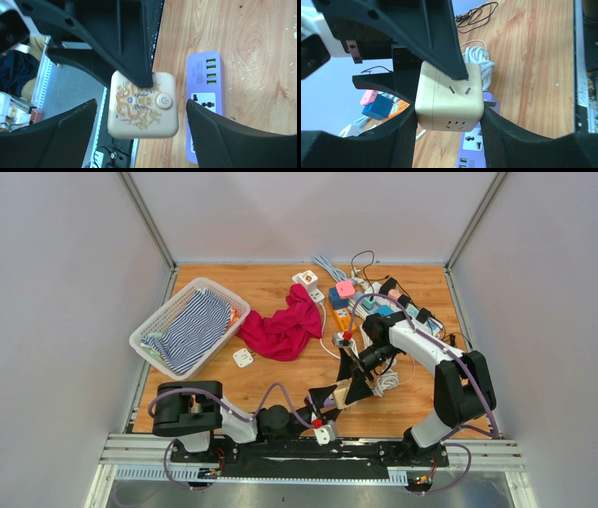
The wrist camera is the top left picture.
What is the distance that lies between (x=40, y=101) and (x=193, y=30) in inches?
23.87

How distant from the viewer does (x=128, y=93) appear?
4.73 inches

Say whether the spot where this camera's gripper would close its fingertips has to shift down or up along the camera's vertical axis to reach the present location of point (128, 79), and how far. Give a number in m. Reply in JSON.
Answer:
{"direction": "up", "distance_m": 0.023}

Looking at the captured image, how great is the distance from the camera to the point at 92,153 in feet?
1.199

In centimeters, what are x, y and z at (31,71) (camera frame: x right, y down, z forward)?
(-66.3, -6.7, 85.4)

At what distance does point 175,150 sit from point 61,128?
210mm

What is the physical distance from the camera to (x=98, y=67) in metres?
0.182

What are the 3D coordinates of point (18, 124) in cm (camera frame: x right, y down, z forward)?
(-56.8, 18.1, 65.6)

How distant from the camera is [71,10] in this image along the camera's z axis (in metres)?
0.115

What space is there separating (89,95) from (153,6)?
0.279m

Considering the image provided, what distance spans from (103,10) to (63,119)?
9.5cm

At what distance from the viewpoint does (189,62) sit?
0.235 m

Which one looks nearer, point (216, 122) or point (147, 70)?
point (216, 122)

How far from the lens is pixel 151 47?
0.321 meters

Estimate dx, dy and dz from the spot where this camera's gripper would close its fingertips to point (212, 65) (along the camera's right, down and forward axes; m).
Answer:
(0.100, -0.045, 0.066)

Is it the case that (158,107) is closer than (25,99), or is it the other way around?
(158,107)

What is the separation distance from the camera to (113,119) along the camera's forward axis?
11.3 centimetres

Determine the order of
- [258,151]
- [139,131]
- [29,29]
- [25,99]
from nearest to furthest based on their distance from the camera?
[258,151], [139,131], [29,29], [25,99]

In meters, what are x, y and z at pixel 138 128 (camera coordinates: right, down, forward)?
(-0.006, 0.034, 0.112)

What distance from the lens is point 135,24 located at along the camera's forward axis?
139 mm

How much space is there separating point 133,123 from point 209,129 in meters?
0.053

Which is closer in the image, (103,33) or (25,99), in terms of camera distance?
(103,33)

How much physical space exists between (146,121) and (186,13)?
251 mm

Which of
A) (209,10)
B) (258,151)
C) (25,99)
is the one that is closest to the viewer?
(258,151)

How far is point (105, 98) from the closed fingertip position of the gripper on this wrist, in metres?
0.241

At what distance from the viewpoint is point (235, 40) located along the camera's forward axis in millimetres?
231

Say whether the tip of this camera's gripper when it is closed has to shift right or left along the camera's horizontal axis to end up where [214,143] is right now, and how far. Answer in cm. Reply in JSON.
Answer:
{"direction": "right", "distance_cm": 4.5}
